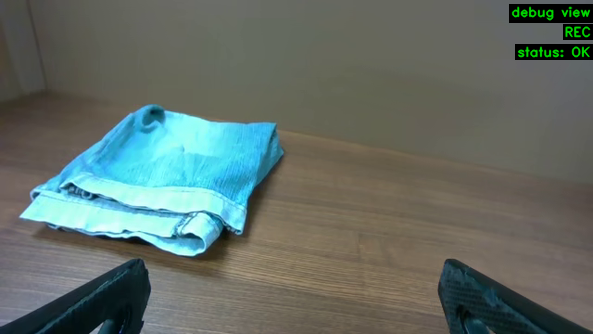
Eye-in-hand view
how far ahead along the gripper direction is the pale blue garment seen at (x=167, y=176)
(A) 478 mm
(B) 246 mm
B
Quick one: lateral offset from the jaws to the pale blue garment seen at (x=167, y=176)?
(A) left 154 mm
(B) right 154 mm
A
